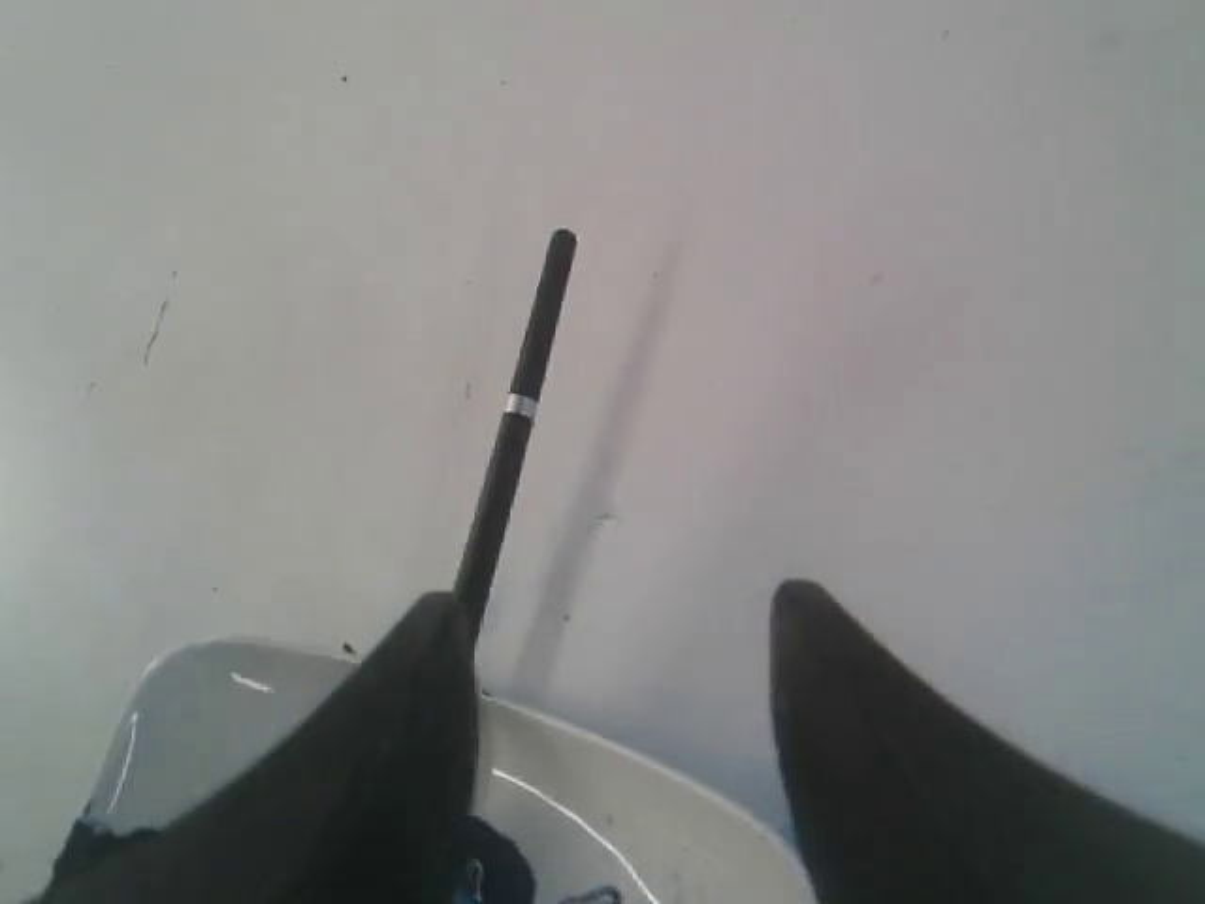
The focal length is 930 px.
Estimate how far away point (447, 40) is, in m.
0.373
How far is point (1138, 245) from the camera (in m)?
0.264
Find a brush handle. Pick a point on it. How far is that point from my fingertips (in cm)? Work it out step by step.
Where the fingertips would meet: at (612, 672), depth ≈ 12.0 cm
Brush handle: at (479, 564), depth ≈ 29.7 cm
Forward = object depth - fingertip depth = 29.7 - 12.0 = 17.7 cm
Right of the fingertips ≈ -4.0 cm
Down from the fingertips ≈ 1.5 cm
Distance = √(forward² + right² + down²) = √(17.7² + (-4.0)² + 1.5²) = 18.2 cm
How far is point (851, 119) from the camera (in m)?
0.304
